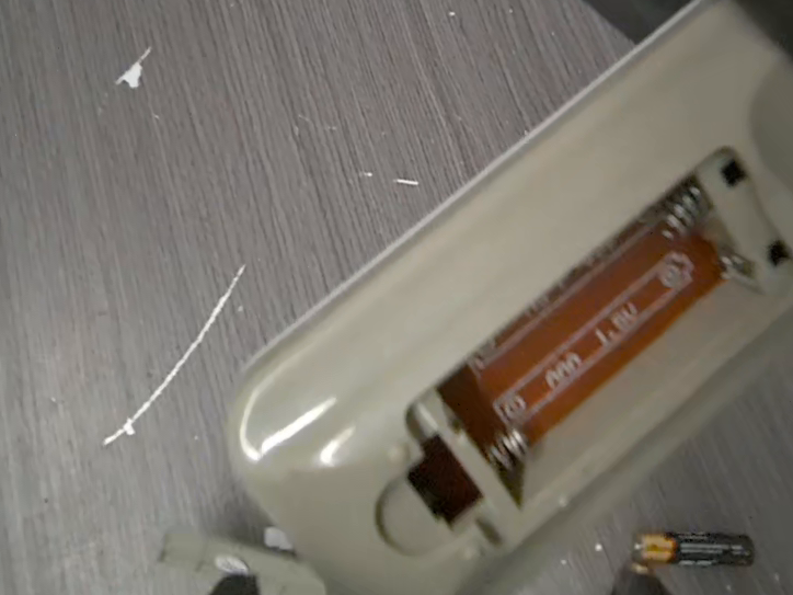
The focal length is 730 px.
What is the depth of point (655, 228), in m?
0.109
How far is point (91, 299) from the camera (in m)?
0.294
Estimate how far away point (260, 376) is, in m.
0.096
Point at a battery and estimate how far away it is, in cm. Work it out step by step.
Position in the image: (661, 546)
Edge pixels: (633, 548), (754, 548)
Apparent size = 754 − 633 = 121 px
True size ≈ 4.5 cm
Distance = focal length × true size ÷ apparent size = 730 × 4.5 ÷ 121 = 27.1 cm
